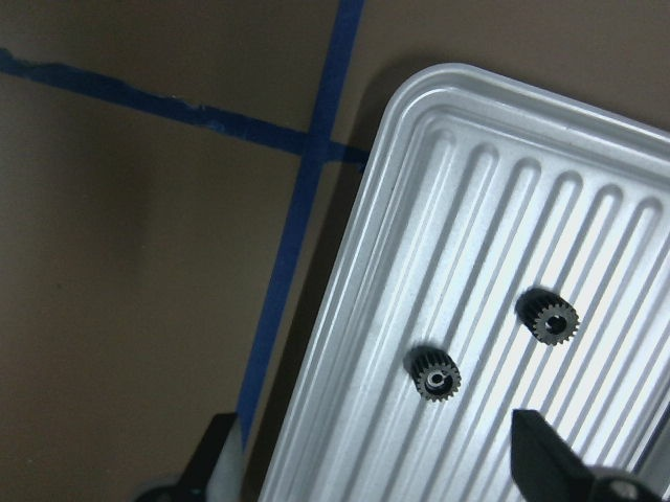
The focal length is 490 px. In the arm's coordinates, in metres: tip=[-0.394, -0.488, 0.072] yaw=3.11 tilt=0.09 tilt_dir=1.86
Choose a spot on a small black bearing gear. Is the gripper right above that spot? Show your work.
Small black bearing gear: pixel (550, 318)
Where the gripper would land: (357, 340)
Gap right in the image ≈ 0.090 m
Gap up in the image ≈ 0.012 m
Image right, in the arm's axes = (cos(yaw), sin(yaw)) = (cos(3.11), sin(3.11)) = (-1.000, 0.032)
Image up, in the arm's axes = (-sin(yaw), cos(yaw)) = (-0.032, -1.000)
Move = gap right * image right + gap up * image up = 0.090 * (-1.000, 0.032) + 0.012 * (-0.032, -1.000) = (-0.090, -0.009) m
Target = tip + move = (-0.394, -0.488) + (-0.090, -0.009) = (-0.484, -0.497) m
Length of the move = sqrt((-0.090)^2 + (-0.009)^2) = 0.090 m
Lined up (within 0.02 m)? 0.090 >= 0.02, so no
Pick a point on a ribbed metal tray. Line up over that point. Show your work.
Ribbed metal tray: pixel (504, 187)
Where the gripper would land: (357, 340)
Gap right in the image ≈ 0.067 m
Gap up in the image ≈ 0.072 m
Image right, in the arm's axes = (cos(yaw), sin(yaw)) = (cos(3.11), sin(3.11)) = (-1.000, 0.032)
Image up, in the arm's axes = (-sin(yaw), cos(yaw)) = (-0.032, -1.000)
Move = gap right * image right + gap up * image up = 0.067 * (-1.000, 0.032) + 0.072 * (-0.032, -1.000) = (-0.069, -0.070) m
Target = tip + move = (-0.394, -0.488) + (-0.069, -0.070) = (-0.463, -0.558) m
Length of the move = sqrt((-0.069)^2 + (-0.070)^2) = 0.098 m
Already lined up (within 0.02 m)? 0.098 >= 0.02, so no
